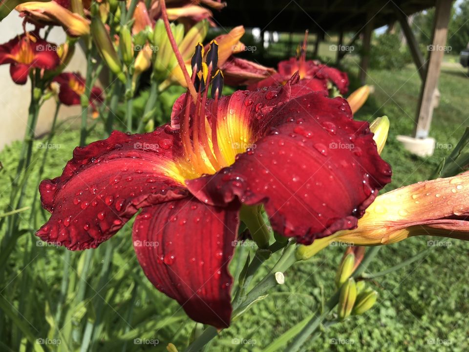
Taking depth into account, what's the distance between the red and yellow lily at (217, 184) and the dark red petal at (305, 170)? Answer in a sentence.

My estimate is 33 mm.

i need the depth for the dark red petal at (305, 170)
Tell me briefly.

Somewhere near 196 mm.

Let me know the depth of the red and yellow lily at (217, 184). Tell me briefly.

200 mm or so.

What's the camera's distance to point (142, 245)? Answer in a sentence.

That's 200 mm.

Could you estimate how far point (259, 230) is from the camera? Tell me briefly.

Estimated at 219 mm.

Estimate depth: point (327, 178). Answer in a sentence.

Its depth is about 194 mm.

